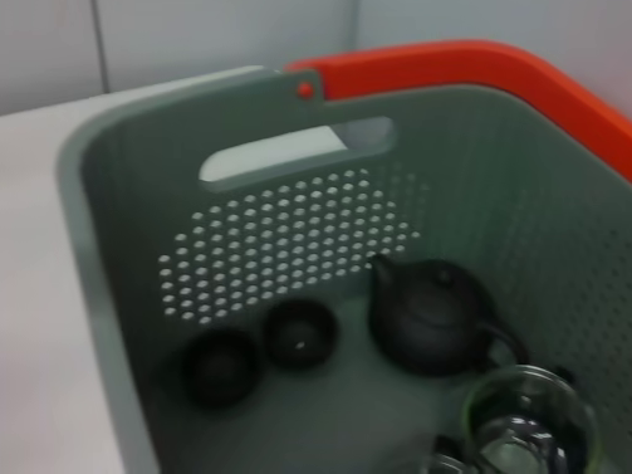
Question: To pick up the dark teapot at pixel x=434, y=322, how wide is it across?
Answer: 7.8 centimetres.

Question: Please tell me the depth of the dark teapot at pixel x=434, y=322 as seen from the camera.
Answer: 44.9 centimetres.

